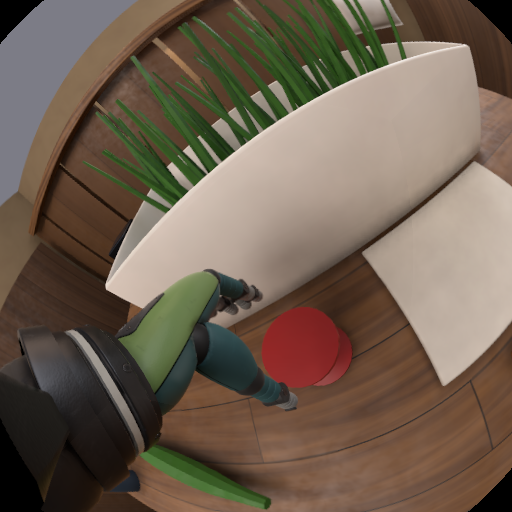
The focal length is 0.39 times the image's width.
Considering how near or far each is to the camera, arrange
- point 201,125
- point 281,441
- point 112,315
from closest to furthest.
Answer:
1. point 281,441
2. point 201,125
3. point 112,315

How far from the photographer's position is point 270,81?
103.5 cm

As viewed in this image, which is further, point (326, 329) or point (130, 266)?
point (130, 266)

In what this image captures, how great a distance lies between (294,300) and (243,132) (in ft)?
1.143

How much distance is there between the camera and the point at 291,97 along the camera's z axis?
31.2 centimetres

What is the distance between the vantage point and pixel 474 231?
186 mm

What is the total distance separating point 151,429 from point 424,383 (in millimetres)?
301

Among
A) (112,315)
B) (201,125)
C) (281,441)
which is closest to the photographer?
(281,441)

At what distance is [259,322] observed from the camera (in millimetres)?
379

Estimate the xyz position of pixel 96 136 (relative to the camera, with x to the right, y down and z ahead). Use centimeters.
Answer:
(-120.0, -89.9, 97.5)

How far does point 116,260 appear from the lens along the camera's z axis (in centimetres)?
32.2

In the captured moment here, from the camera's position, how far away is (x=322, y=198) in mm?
243

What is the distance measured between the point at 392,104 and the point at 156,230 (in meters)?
0.341

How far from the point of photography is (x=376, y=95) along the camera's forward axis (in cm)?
15.2

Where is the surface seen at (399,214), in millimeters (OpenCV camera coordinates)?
(258, -75, 291)

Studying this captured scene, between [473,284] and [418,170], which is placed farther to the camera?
[418,170]

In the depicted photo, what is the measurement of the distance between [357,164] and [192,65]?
1.426 metres

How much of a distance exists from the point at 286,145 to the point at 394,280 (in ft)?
0.811

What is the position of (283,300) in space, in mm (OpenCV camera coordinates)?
(53, 85, 375)

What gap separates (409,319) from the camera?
21.3 centimetres

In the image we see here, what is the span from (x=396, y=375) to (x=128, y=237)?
0.547 meters

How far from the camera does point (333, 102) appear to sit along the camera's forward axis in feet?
0.522

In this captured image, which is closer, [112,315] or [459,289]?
[459,289]
